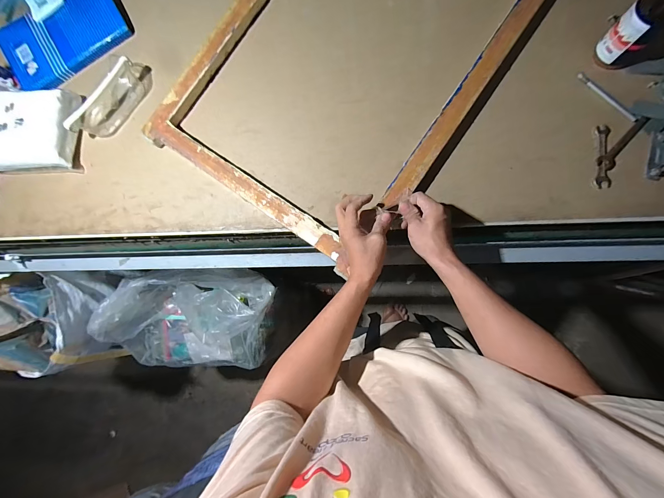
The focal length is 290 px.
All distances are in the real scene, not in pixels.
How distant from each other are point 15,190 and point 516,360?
105.4 centimetres

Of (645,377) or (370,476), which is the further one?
(645,377)

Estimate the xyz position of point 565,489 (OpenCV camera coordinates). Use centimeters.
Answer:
(15.8, 16.3, 19.3)

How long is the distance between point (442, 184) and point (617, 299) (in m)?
1.272

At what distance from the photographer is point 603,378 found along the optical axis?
1.281m

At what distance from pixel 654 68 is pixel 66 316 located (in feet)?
4.481

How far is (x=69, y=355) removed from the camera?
2.470 ft

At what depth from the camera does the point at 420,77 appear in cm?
54.4

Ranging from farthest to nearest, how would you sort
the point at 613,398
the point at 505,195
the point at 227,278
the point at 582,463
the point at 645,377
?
1. the point at 645,377
2. the point at 227,278
3. the point at 505,195
4. the point at 613,398
5. the point at 582,463

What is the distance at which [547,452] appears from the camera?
22.5 centimetres

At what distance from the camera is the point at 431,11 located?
56.3 centimetres

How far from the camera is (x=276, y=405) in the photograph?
35.5 cm

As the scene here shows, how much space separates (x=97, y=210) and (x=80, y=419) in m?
1.445

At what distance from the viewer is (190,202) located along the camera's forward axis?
58.9cm

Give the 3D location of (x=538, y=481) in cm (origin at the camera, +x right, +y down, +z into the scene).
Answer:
(14.9, 16.7, 20.5)

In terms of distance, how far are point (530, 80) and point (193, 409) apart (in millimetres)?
1781

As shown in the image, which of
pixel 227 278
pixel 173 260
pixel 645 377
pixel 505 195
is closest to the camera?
pixel 505 195

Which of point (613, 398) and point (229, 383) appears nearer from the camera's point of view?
point (613, 398)

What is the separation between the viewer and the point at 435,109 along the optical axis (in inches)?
21.05

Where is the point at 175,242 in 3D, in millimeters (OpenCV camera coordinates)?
(-347, -15, 632)

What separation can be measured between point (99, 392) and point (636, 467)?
6.397ft

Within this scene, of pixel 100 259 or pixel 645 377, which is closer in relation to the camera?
pixel 100 259

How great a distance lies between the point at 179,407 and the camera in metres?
1.436
